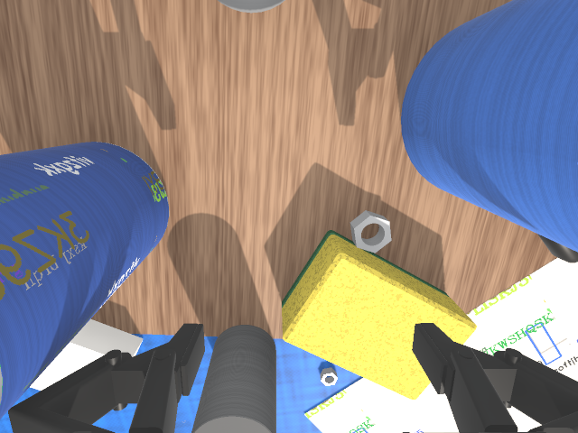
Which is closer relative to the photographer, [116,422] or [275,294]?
[275,294]

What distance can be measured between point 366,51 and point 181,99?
9.4cm

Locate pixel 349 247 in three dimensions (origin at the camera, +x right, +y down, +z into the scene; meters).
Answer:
(0.032, 0.016, 0.171)

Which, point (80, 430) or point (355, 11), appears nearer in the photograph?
point (80, 430)

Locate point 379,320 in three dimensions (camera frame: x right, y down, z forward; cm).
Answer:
(4.5, 5.2, 16.5)

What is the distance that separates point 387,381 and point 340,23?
0.183 meters

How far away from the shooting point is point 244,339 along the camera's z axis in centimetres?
18.9

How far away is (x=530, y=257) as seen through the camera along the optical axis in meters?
0.197

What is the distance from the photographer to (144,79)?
160mm

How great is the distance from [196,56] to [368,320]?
15.4 cm

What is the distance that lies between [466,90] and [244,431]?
0.533 ft

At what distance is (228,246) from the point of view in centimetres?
18.7

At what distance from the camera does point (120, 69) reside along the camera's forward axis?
0.158 metres

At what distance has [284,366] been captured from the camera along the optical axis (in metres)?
0.215

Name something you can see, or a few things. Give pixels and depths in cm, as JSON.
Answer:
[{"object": "sponge", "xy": [367, 314], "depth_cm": 16.3}, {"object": "cylinder", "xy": [239, 384], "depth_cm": 15.8}, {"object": "can", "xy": [67, 246], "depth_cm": 9.2}, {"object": "nut", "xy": [377, 238], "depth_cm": 18.4}]

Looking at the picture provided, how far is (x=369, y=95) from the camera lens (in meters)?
0.166

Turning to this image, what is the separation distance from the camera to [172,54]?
0.514ft
